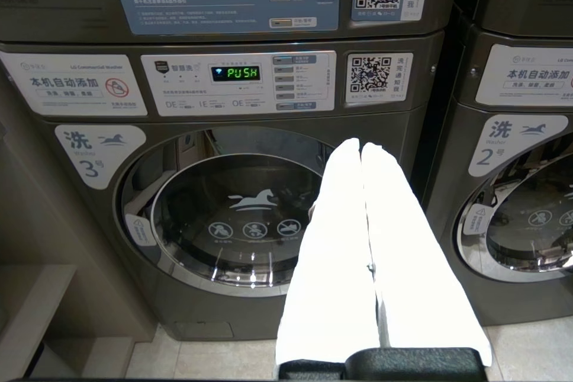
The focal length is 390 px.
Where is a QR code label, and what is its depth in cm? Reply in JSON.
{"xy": [378, 71], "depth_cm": 60.4}
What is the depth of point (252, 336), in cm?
120.1
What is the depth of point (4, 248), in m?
0.87
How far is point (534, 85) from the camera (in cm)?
63.4
